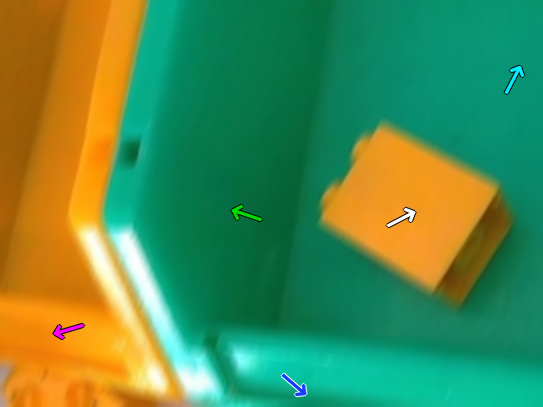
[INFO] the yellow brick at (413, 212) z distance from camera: 0.18 m
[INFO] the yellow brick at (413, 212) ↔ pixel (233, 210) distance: 0.05 m
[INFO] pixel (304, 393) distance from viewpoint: 0.18 m
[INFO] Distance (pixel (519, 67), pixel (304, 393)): 0.12 m
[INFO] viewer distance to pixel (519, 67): 0.21 m
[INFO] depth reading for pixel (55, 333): 0.21 m
